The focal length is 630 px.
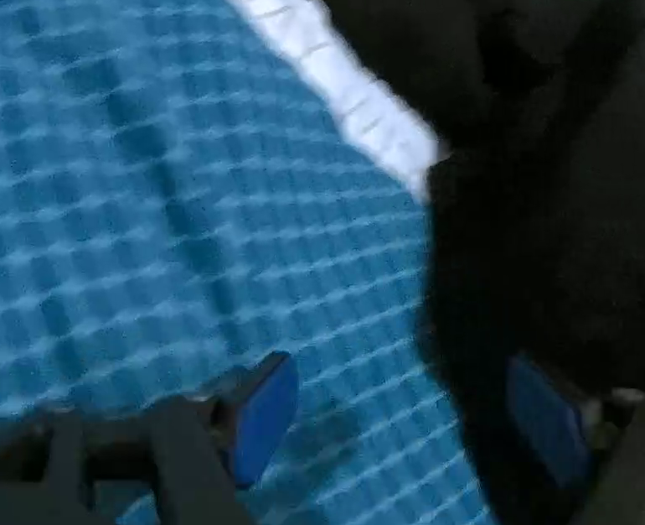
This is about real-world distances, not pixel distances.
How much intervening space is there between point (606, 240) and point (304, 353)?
10.4cm

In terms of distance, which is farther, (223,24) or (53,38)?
(223,24)

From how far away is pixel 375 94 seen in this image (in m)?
0.239

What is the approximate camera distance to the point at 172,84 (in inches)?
7.13

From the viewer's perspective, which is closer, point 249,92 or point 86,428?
point 86,428

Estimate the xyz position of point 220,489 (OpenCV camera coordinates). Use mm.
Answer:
(-13, 28, 74)

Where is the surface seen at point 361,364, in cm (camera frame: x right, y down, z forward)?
(1.2, 3.1, 19.0)

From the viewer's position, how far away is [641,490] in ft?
0.219

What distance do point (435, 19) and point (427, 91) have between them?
3.1 centimetres

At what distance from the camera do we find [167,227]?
16.6cm

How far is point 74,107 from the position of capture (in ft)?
0.530

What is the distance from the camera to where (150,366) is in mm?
151

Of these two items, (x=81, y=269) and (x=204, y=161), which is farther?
(x=204, y=161)

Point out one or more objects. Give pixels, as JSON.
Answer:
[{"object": "black pants", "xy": [565, 114]}]

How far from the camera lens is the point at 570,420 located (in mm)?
97

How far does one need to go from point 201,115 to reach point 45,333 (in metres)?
0.081

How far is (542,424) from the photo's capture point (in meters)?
0.110

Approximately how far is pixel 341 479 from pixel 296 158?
10.1 centimetres
